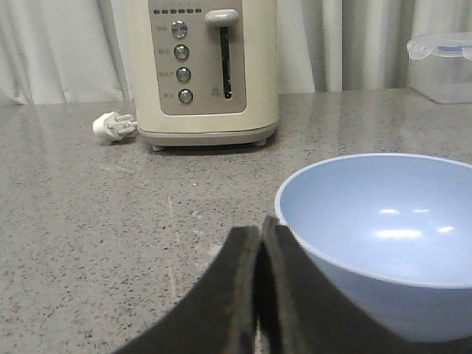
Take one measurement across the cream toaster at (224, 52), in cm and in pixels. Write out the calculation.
True size: about 13.9 cm
Edges: (130, 55), (276, 51)
Size in the image = sqrt((276 - 130)^2 + (55 - 51)^2) = 146 px
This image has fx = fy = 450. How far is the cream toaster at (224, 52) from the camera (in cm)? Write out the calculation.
Depth = focal length * true size / size in the image = 450 * 13.9 / 146 = 42.8 cm
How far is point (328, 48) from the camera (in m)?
0.684
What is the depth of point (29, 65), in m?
0.674
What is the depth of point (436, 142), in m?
0.471
